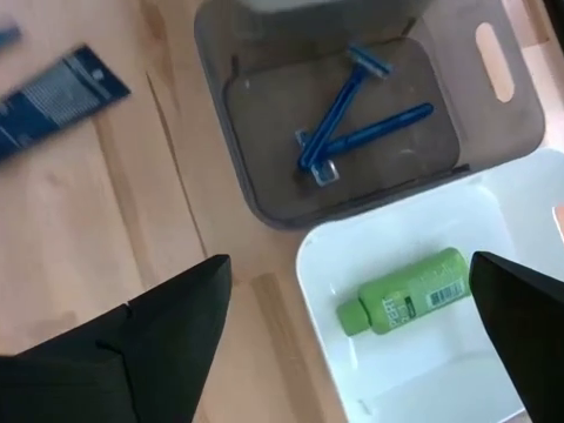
From the camera's view, which way would the green bottle near [407, 299] have to be slid to move it toward the gripper, right or left?
left
After exchanging the two side halves of this picture, would the right half contain the part of the grey bin near [514, 118]?
no
